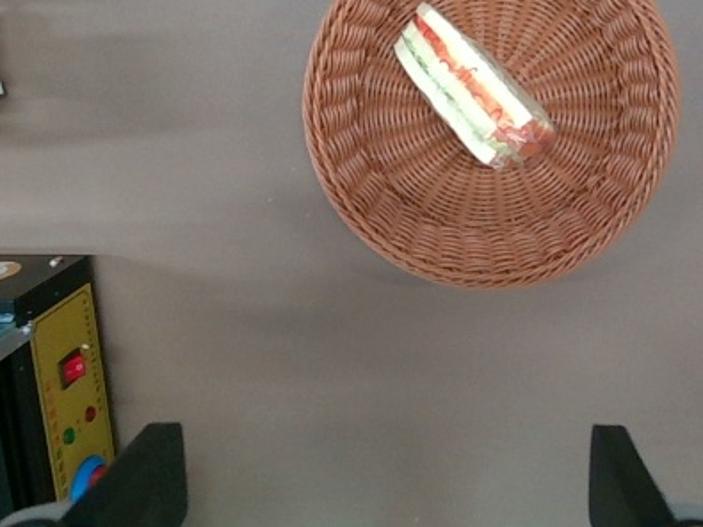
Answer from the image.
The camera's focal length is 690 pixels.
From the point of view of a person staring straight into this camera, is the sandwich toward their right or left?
Left.

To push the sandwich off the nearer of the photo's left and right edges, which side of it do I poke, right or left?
Left.

